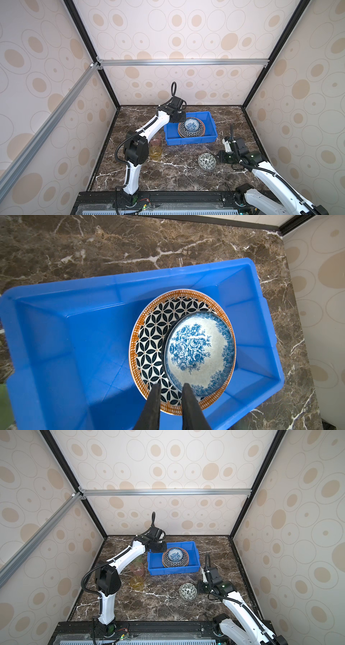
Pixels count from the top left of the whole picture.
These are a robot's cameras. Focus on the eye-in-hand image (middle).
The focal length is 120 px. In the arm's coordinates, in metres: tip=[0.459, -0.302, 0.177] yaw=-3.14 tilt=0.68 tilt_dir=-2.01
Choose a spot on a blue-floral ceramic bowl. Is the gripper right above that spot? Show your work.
Blue-floral ceramic bowl: at (198, 350)
Going straight down, the gripper lands at: (146, 364)
Gap right in the picture ≈ 0.090 m
Gap up in the picture ≈ 0.020 m
Picture right, in the arm's axes = (cos(yaw), sin(yaw)) = (cos(-3.14), sin(-3.14)) = (-1.000, -0.002)
Picture up, in the arm's axes = (-sin(yaw), cos(yaw)) = (0.002, -1.000)
Move = gap right * picture right + gap up * picture up = 0.090 * (-1.000, -0.002) + 0.020 * (0.002, -1.000) = (-0.090, -0.020) m
Target = tip + move = (0.459, -0.302) + (-0.090, -0.020) = (0.369, -0.322) m
Distance to move = sqrt((-0.090)^2 + (-0.020)^2) = 0.092 m
Lined up (within 0.02 m)? 0.092 >= 0.02, so no
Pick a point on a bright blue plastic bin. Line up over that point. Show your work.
Bright blue plastic bin: at (65, 336)
Going straight down, the gripper lands at: (146, 364)
Gap right in the picture ≈ -0.126 m
Gap up in the picture ≈ 0.045 m
Picture right, in the arm's axes = (cos(yaw), sin(yaw)) = (cos(-3.14), sin(-3.14)) = (-1.000, -0.002)
Picture up, in the arm's axes = (-sin(yaw), cos(yaw)) = (0.002, -1.000)
Move = gap right * picture right + gap up * picture up = -0.126 * (-1.000, -0.002) + 0.045 * (0.002, -1.000) = (0.126, -0.045) m
Target = tip + move = (0.459, -0.302) + (0.126, -0.045) = (0.585, -0.347) m
Distance to move = sqrt(0.126^2 + (-0.045)^2) = 0.134 m
Lined up before the move (within 0.02 m)? 0.134 >= 0.02, so no
